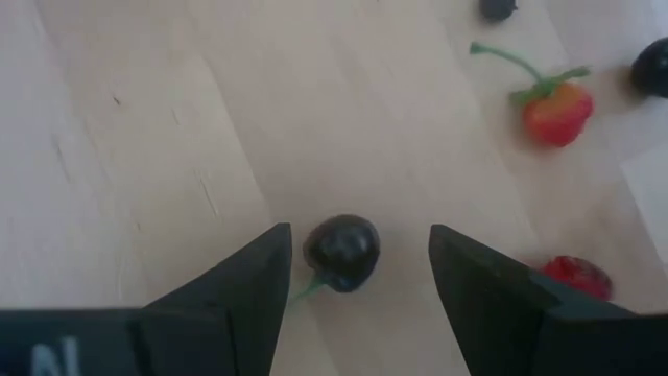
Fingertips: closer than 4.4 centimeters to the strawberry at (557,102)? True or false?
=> False.
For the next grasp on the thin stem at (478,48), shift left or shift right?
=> right
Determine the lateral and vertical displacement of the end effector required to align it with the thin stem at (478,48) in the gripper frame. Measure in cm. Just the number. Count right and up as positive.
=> (4.9, 6.1)
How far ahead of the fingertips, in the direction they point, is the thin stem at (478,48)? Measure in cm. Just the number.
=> 5.6
